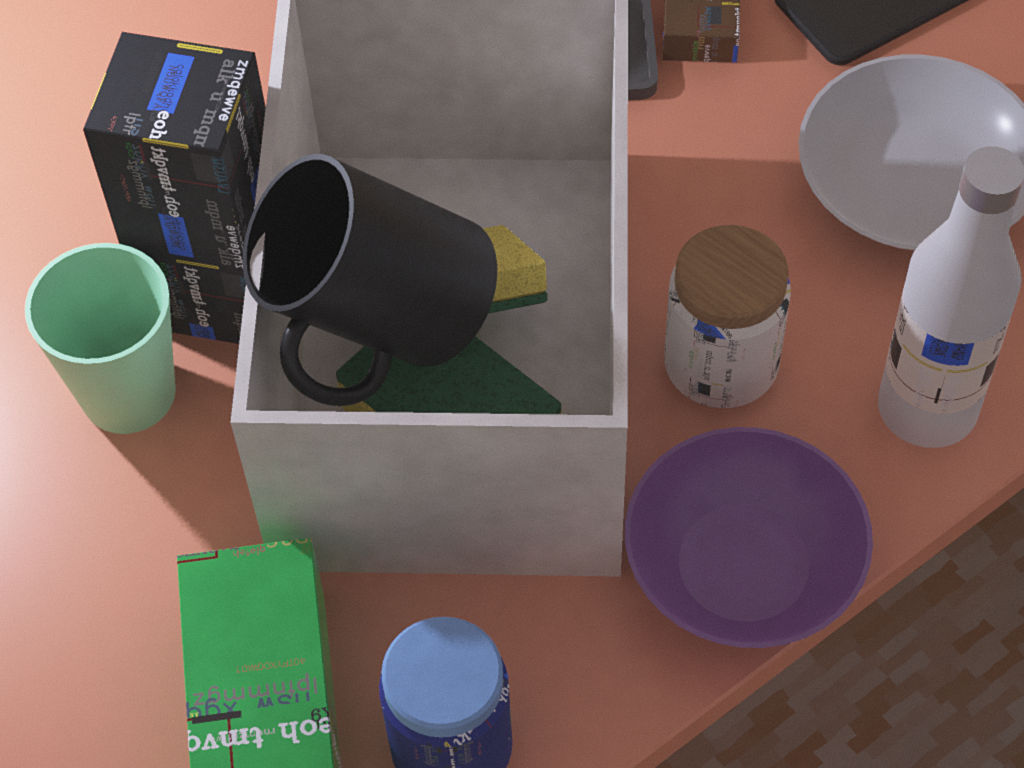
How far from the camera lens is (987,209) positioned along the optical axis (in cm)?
107.6

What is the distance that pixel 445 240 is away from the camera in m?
1.123

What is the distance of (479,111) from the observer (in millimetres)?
1326

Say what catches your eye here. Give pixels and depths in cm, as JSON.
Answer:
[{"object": "box", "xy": [182, 169], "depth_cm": 115.4}, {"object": "bowl", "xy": [904, 142], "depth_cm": 136.6}]

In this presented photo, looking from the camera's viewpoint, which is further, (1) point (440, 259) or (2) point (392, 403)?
(2) point (392, 403)

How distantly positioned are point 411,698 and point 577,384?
0.910ft

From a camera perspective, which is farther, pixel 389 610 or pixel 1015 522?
pixel 1015 522

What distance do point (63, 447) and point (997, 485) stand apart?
1.803ft

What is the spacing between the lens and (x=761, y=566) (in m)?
1.213

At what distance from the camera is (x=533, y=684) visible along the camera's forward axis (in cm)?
118.4

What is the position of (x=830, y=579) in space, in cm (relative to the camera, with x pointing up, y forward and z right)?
(-10.9, 119.6, 17.8)

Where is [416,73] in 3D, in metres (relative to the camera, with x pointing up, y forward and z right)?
(0.188, 1.296, -0.058)

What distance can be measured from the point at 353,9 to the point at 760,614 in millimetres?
421

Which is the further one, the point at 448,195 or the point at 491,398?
the point at 448,195

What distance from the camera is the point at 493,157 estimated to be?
1366 mm

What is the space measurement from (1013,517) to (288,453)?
1.115m

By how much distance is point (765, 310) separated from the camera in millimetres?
1189

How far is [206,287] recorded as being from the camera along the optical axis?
1.254 meters
